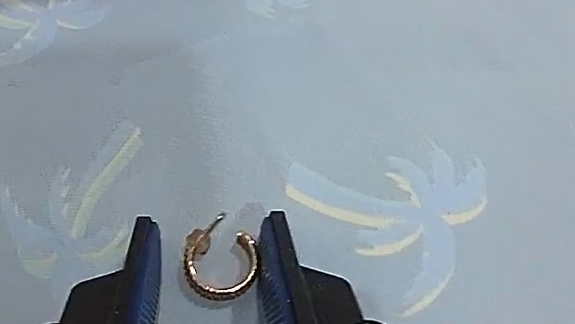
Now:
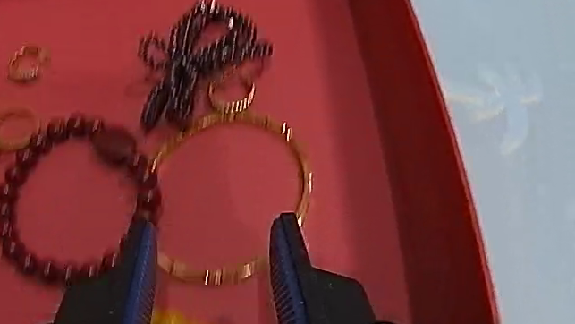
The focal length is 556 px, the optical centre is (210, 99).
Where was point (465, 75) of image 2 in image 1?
out of view
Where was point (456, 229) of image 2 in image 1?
out of view
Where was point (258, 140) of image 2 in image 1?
out of view
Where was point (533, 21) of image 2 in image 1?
out of view
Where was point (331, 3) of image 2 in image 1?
out of view
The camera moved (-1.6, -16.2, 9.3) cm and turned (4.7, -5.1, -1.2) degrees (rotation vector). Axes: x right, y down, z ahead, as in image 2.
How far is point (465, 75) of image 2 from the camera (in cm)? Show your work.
Match in image 1: out of view, so can't triangulate
Estimated depth ≈ 19.3 cm
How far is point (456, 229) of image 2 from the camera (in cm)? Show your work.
Match in image 1: out of view, so can't triangulate
Estimated depth ≈ 11.6 cm
